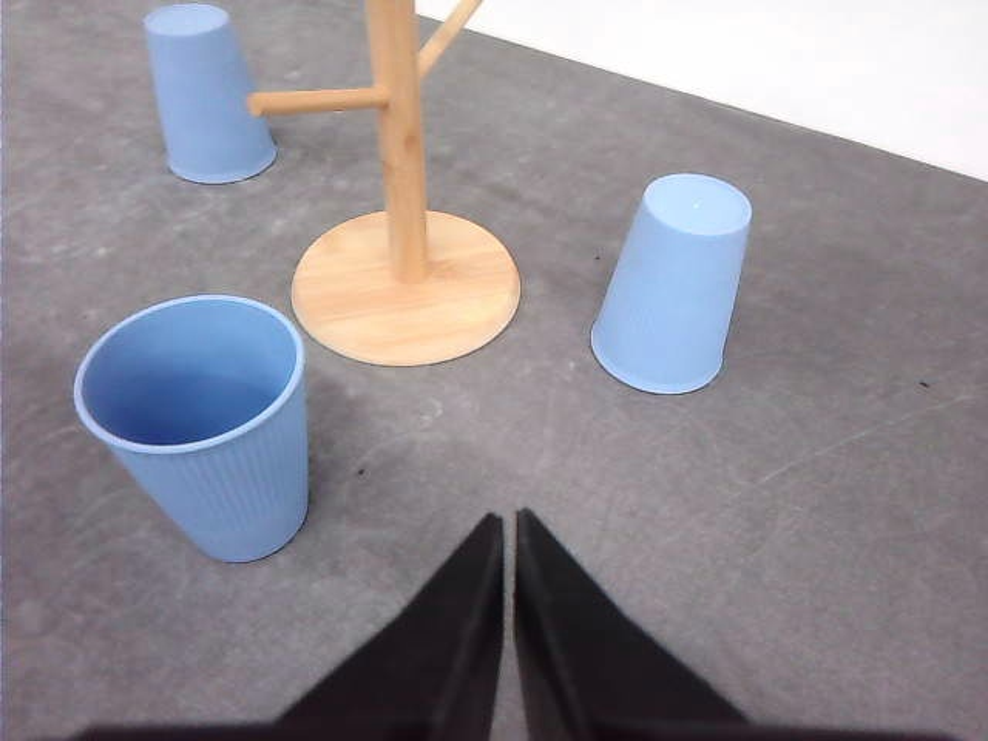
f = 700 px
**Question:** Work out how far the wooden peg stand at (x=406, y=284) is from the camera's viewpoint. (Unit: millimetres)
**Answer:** Approximately 455mm.

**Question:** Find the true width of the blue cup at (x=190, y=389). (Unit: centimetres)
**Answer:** Approximately 11.2cm.

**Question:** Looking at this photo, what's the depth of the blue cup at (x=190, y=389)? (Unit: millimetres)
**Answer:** Approximately 326mm.

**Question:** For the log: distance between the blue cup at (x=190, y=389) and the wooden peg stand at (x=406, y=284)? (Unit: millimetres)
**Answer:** Approximately 166mm.

